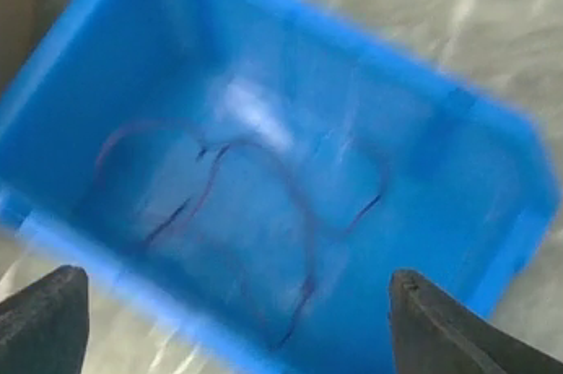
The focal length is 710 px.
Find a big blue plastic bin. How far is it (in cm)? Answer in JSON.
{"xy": [226, 150], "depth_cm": 41.0}
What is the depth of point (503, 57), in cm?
42.0
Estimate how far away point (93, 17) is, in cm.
31.8
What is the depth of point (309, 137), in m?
0.405
